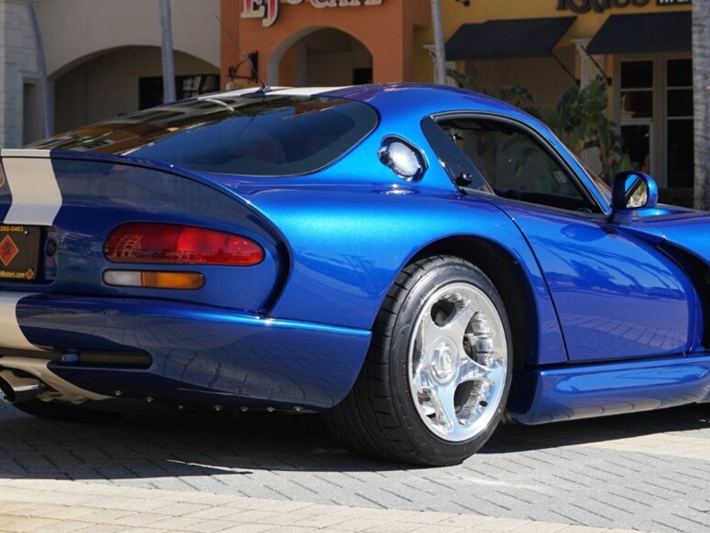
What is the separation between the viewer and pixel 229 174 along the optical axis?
5786 millimetres

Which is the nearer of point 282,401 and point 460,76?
point 282,401

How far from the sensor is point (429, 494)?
566cm

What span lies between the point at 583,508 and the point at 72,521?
1.66m

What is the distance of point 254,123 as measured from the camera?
6.32 metres

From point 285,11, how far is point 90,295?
1075 inches

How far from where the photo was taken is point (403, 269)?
6001mm

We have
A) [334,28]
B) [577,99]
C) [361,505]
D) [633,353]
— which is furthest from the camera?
[334,28]

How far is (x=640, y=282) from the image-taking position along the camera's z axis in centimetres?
680

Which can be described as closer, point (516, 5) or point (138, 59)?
point (516, 5)

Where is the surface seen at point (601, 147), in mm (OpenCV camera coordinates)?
(4040, -1951, 27336)

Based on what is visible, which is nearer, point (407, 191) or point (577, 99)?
point (407, 191)

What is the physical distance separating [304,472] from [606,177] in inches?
853

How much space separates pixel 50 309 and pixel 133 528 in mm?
944

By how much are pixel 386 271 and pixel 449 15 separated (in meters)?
26.6

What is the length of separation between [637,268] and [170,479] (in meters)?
2.16

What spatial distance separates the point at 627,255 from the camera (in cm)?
680

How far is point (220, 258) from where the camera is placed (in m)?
5.52

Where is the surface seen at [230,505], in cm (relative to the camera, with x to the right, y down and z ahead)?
(-40, 77, 541)

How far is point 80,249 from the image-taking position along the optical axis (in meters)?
5.66

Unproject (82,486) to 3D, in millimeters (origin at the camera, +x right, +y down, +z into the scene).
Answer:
(-928, 749, 5727)

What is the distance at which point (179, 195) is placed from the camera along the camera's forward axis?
555 cm

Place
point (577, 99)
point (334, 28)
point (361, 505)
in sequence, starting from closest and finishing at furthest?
point (361, 505)
point (577, 99)
point (334, 28)
